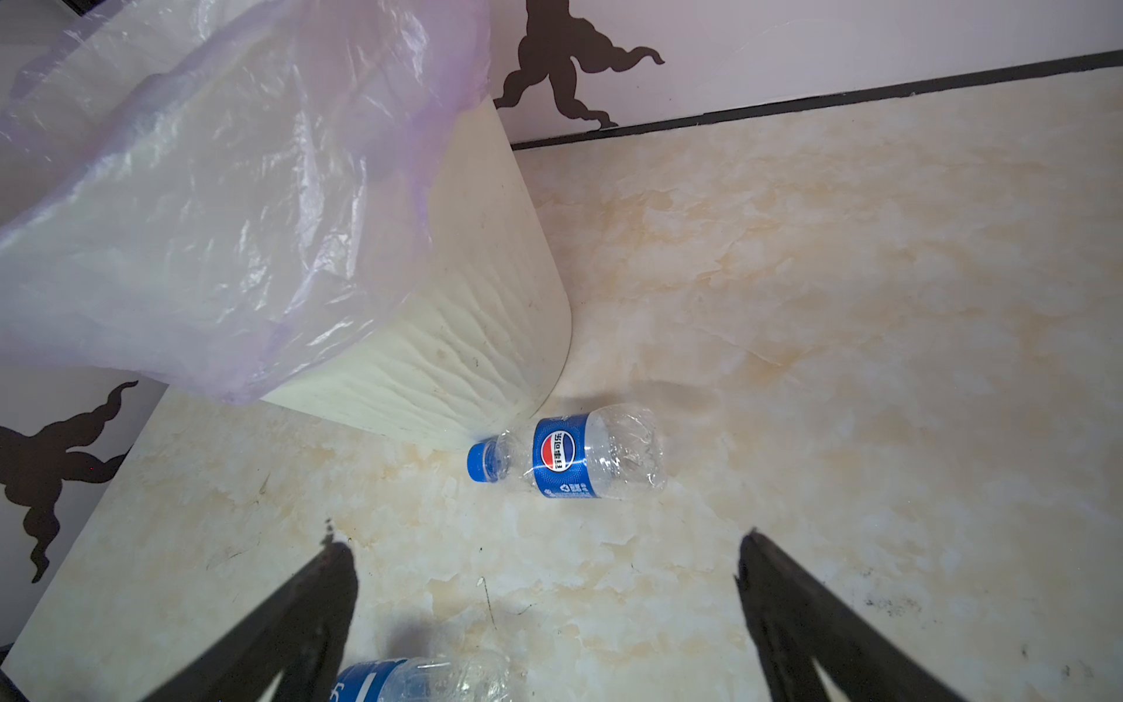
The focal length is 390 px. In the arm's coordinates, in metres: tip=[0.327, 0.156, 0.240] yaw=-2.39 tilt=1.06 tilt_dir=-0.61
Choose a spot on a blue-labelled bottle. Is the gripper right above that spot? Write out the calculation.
Blue-labelled bottle: pixel (594, 454)
Going straight down, the gripper lands at: (652, 581)
Gap right in the picture ≈ -0.021 m
Gap up in the picture ≈ 0.068 m
Picture right, in the arm's axes = (cos(yaw), sin(yaw)) = (cos(-2.39), sin(-2.39)) = (-0.731, -0.683)
Picture up, in the arm's axes = (-sin(yaw), cos(yaw)) = (0.683, -0.731)
Move = gap right × picture right + gap up × picture up = -0.021 × (-0.731, -0.683) + 0.068 × (0.683, -0.731) = (0.062, -0.035) m
Target = tip + move = (0.327, 0.156) + (0.062, -0.035) = (0.389, 0.121) m
Distance to move = √(0.062² + (-0.035)²) = 0.071 m
Lined up (within 0.02 m)? 0.071 ≥ 0.02, so no
